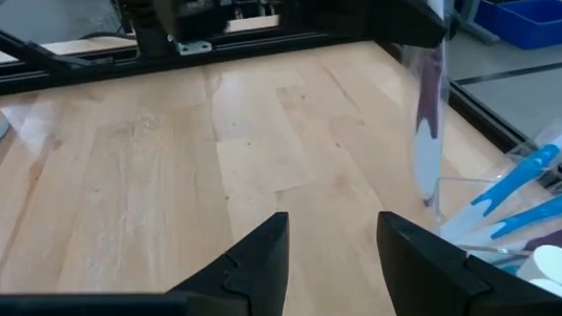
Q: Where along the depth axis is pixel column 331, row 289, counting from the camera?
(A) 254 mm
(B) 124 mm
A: A
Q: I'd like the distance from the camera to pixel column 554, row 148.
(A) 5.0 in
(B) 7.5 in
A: B
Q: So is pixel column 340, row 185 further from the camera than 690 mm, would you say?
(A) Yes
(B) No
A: B
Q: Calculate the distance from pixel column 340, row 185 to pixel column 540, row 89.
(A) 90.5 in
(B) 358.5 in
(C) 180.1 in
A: A
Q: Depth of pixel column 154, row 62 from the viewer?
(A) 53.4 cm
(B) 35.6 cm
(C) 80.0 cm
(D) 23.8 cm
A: A
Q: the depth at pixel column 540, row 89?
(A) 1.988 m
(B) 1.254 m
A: A
